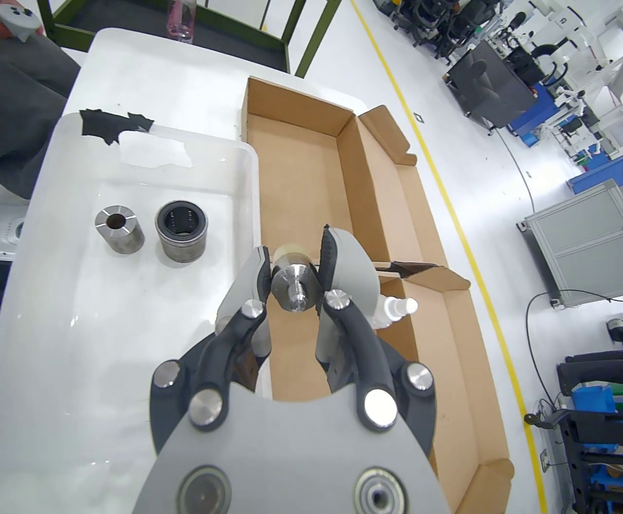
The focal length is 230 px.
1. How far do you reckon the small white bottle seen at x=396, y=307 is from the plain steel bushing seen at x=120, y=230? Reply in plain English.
The distance separating the small white bottle and the plain steel bushing is roughly 30.0 centimetres.
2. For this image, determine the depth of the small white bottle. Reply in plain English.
Relative to the camera, the small white bottle sits at a depth of 24.3 centimetres.
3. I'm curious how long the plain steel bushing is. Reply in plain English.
The longest visible dimension of the plain steel bushing is 5.8 centimetres.
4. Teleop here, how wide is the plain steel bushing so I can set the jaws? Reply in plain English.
The breadth of the plain steel bushing is about 3.9 centimetres.
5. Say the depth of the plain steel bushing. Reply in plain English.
The camera sees the plain steel bushing at a depth of 23.8 centimetres.
